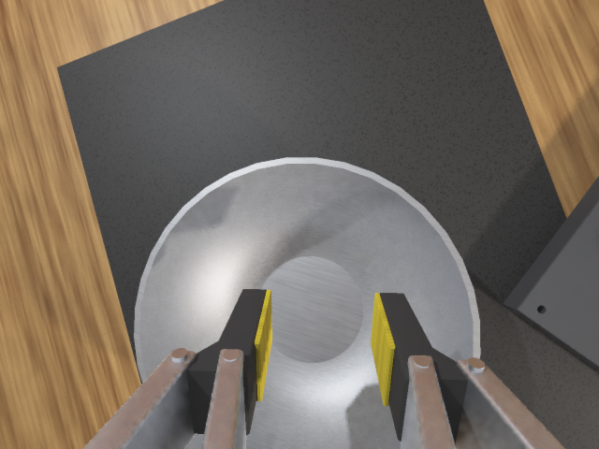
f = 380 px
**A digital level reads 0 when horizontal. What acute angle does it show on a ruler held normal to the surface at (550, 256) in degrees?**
about 1 deg

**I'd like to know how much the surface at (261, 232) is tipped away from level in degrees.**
about 40 deg

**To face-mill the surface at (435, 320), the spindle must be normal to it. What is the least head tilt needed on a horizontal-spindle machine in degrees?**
about 31 deg

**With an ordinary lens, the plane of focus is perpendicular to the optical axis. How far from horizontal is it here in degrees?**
about 8 deg

